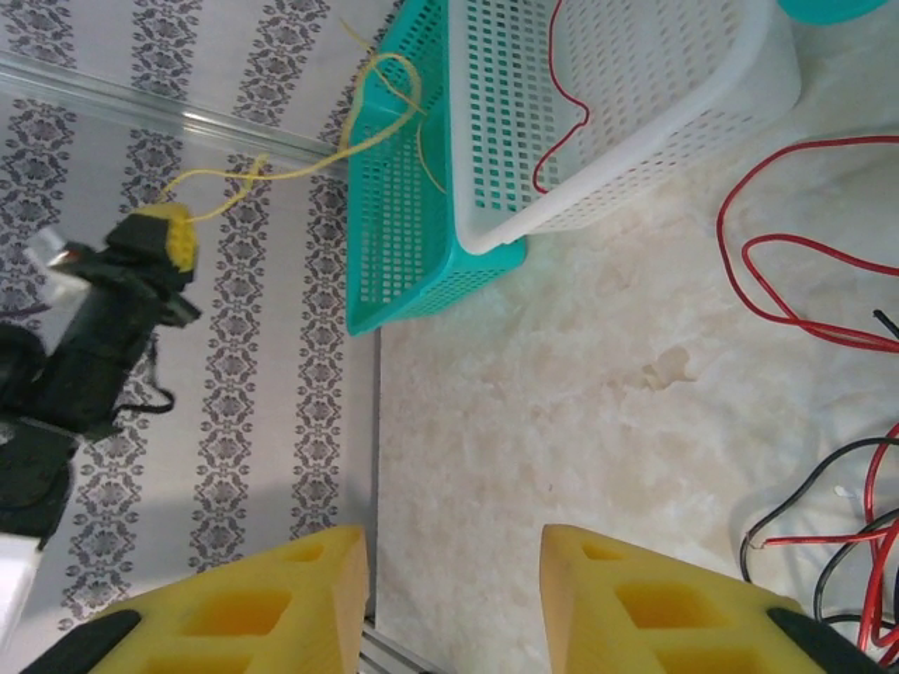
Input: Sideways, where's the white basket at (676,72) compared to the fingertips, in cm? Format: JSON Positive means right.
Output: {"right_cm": 16.5}
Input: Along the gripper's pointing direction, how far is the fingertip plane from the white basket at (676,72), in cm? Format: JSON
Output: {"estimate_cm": 37.3}
